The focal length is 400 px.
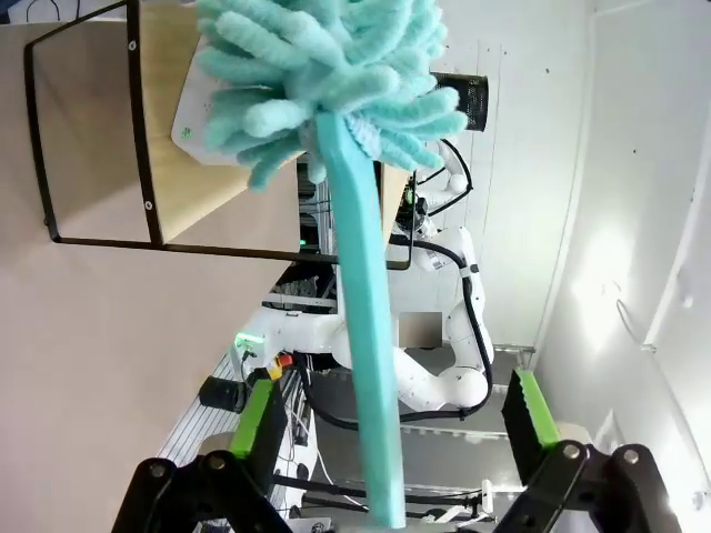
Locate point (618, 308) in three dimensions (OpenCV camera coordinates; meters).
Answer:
(1.765, 0.236, 2.317)

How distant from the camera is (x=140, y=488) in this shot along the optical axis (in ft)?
0.26

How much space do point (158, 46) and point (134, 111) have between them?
2.25 inches

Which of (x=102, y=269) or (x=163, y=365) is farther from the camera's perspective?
(x=163, y=365)

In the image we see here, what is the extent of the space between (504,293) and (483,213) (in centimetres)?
90.4

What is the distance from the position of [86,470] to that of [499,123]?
138.83 inches

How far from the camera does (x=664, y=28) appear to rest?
150.8 cm

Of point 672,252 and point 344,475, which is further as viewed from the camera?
point 344,475

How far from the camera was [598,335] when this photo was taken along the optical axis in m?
2.63

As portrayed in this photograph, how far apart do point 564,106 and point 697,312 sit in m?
2.17

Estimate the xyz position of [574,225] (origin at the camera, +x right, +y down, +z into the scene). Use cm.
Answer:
(197.3, -42.7, 326.3)

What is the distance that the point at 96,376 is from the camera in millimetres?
410

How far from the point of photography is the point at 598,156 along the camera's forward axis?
8.977 ft

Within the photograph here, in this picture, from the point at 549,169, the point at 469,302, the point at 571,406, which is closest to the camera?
the point at 469,302

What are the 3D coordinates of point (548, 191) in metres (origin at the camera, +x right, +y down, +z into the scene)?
(1.726, -0.735, 3.302)

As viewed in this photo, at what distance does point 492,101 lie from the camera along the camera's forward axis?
10.075 ft

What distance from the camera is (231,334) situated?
0.80m

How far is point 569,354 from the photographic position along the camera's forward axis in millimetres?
3164

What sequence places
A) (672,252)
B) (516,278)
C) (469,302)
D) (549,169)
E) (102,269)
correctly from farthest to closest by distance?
1. (516,278)
2. (549,169)
3. (672,252)
4. (469,302)
5. (102,269)

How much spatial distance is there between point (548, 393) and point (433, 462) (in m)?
1.39

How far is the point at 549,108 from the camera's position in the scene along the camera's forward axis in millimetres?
2960

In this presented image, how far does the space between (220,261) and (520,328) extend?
3974 mm

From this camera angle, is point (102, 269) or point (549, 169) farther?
point (549, 169)
